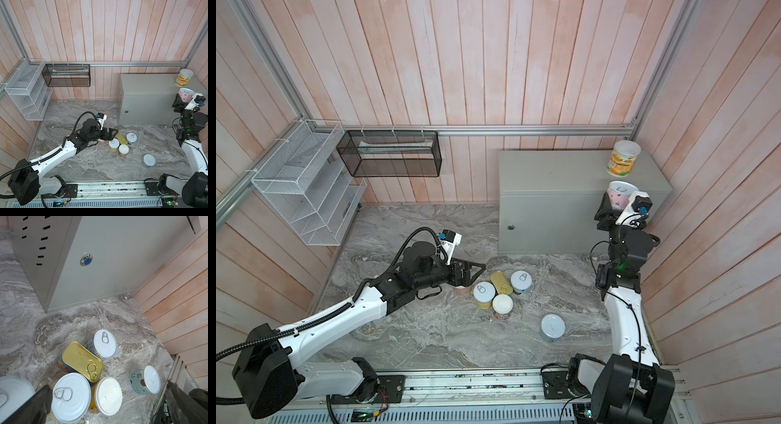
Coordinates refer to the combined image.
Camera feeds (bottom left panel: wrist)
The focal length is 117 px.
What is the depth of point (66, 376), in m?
0.22
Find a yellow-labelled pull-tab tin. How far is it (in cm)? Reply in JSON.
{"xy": [71, 397], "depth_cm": 21.3}
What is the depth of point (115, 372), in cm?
36.4
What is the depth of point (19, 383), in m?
0.18
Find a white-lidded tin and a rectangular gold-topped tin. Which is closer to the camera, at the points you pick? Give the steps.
White-lidded tin: at (108, 395), depth: about 24.0 cm
Rectangular gold-topped tin: at (82, 360), depth: about 26.9 cm
Compare the depths: 24.0 < 26.9
Answer: white-lidded tin
